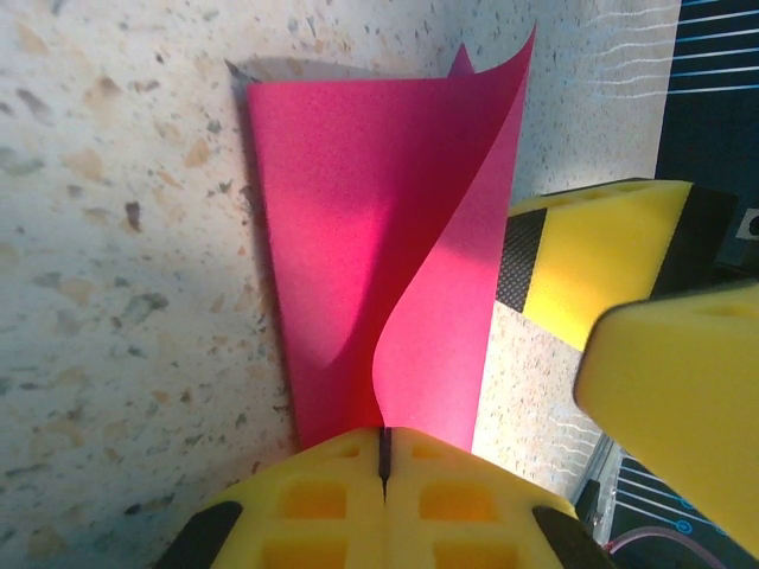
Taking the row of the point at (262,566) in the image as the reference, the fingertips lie above it.
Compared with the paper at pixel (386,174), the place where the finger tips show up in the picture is lower.
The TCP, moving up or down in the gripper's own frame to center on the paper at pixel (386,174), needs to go 51 millimeters up.
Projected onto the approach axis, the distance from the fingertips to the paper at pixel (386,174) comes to 21 millimeters.
